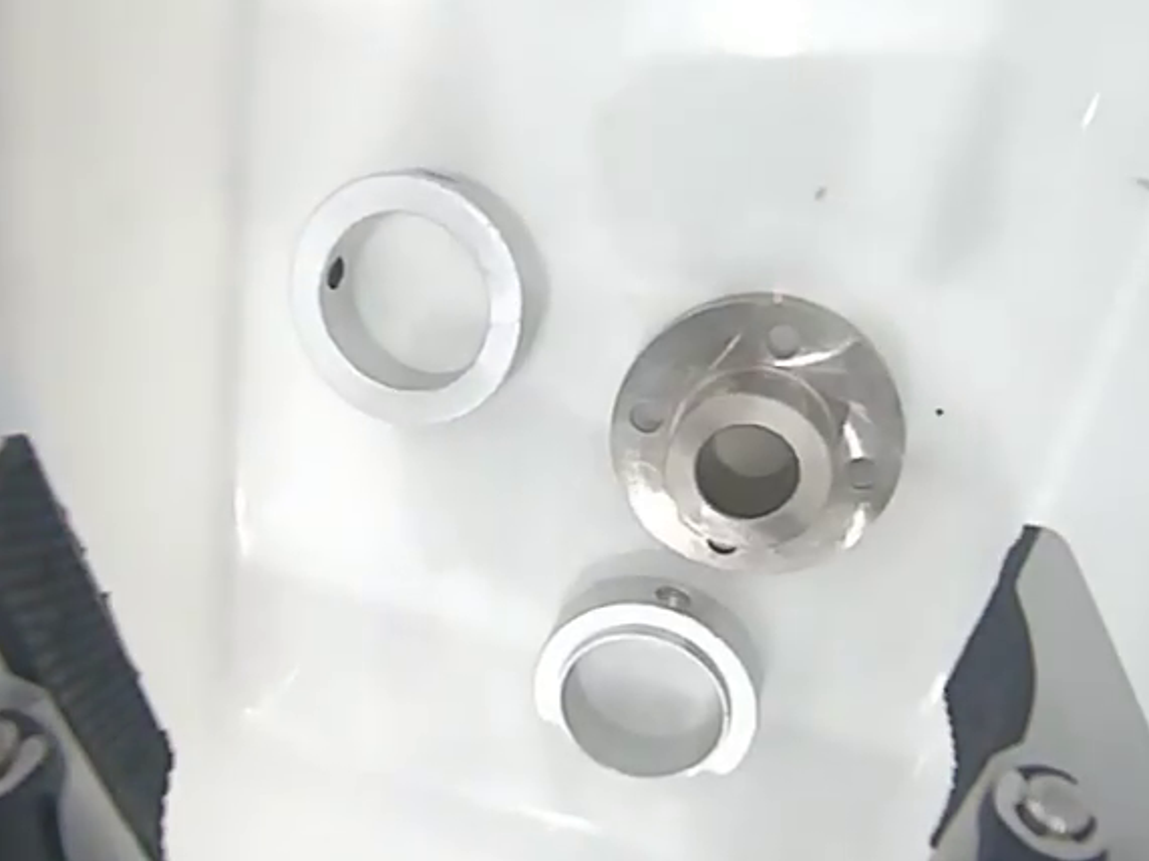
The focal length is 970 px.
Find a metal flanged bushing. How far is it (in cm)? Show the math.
Pixel: (757, 431)
Edge pixels: (625, 484), (892, 381)
Apparent span = sqrt((892 - 625)**2 + (484 - 381)**2) = 286 px
Actual span ~ 5.3 cm
Distance = focal length * actual span / apparent span = 970 * 5.3 / 286 = 18.0 cm
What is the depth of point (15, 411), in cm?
24.2
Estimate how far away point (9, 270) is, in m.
0.228
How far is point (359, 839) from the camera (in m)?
0.265
